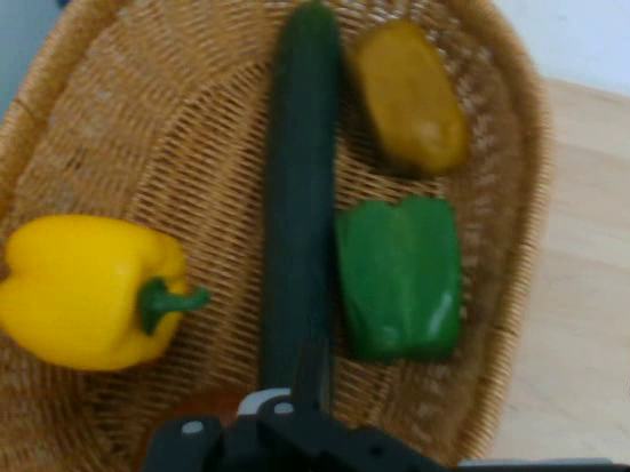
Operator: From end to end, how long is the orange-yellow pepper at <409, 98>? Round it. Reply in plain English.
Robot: 9 centimeters end to end.
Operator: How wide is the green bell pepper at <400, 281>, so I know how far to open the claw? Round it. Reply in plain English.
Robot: Approximately 6 centimeters.
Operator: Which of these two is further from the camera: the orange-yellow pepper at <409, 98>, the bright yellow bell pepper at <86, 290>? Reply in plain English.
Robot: The orange-yellow pepper, by depth.
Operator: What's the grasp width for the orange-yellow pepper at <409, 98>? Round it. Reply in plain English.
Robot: Around 5 centimeters, I'd say.
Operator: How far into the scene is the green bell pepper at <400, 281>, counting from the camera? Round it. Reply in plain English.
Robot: Its depth is about 33 centimeters.
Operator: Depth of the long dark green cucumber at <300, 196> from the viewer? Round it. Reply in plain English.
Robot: It's roughly 36 centimeters from the lens.
